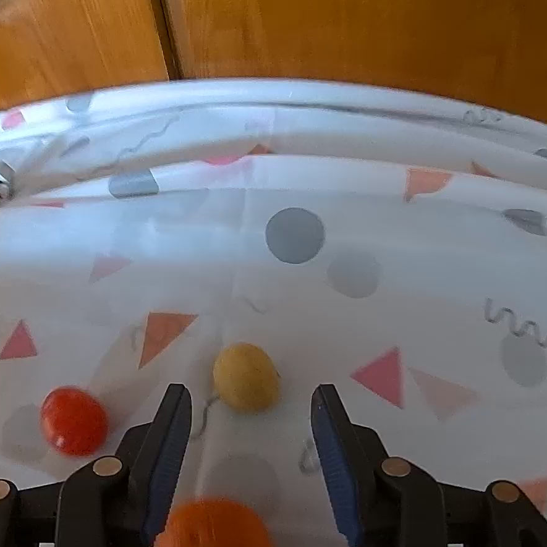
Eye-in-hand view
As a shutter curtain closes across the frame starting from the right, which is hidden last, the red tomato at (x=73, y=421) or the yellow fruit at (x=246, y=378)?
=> the red tomato
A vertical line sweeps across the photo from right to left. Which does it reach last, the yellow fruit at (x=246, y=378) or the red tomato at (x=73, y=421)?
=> the red tomato
